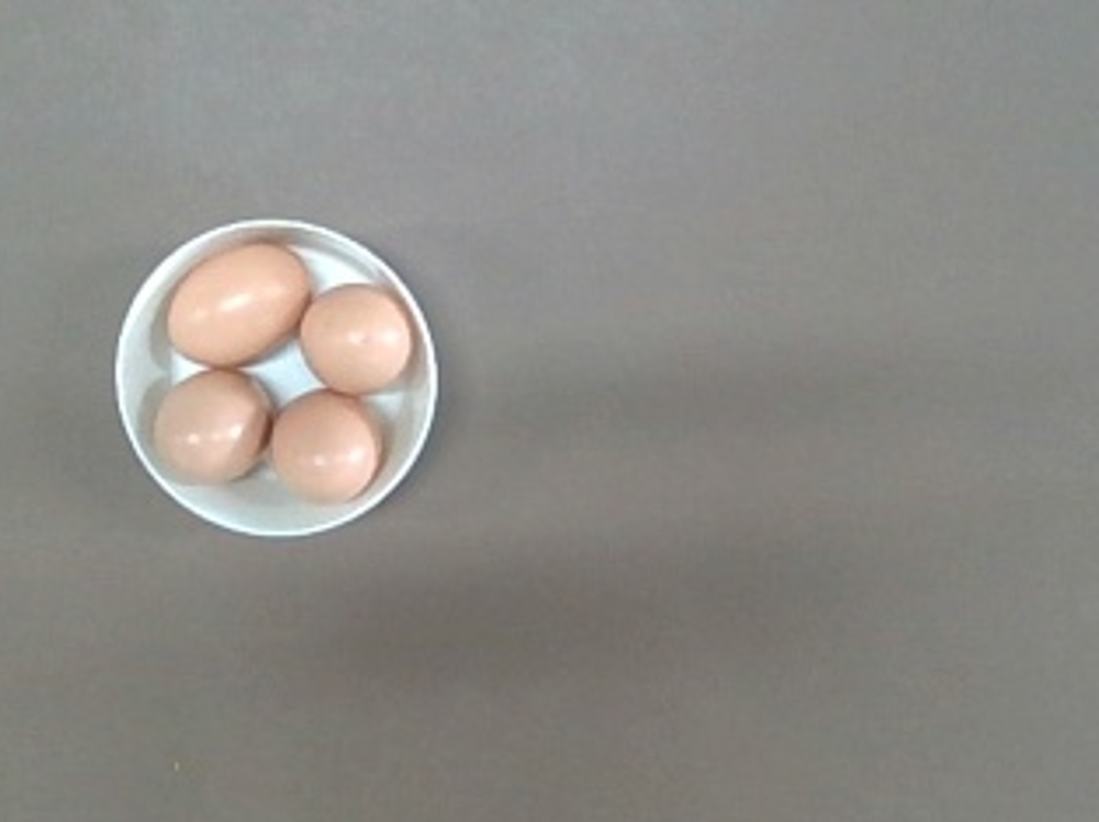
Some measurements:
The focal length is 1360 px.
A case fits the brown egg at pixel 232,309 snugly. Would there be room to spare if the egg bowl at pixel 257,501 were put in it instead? no
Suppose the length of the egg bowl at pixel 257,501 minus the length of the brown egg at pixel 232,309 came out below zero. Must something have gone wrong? yes
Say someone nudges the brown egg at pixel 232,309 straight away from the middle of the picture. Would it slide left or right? left
